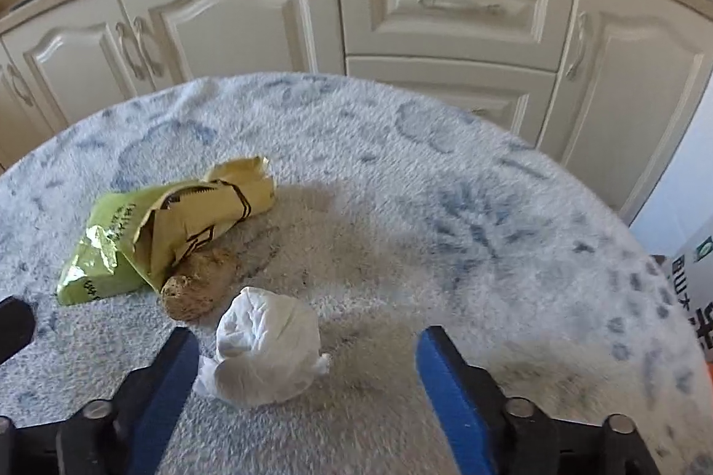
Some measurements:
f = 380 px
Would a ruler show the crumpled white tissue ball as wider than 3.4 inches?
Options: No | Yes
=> No
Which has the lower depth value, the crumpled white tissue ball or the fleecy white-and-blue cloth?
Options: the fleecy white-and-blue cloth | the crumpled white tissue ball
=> the crumpled white tissue ball
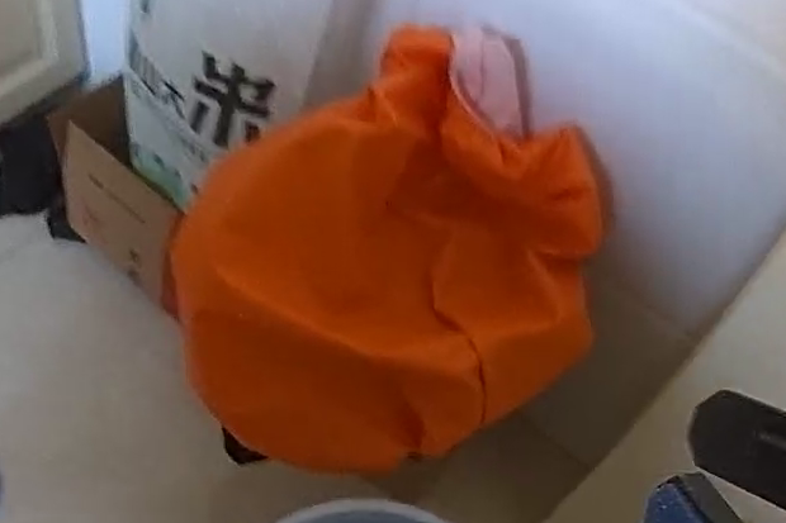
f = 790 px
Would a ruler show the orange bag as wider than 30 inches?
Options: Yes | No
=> No
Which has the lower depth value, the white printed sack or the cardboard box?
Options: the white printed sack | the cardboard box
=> the white printed sack
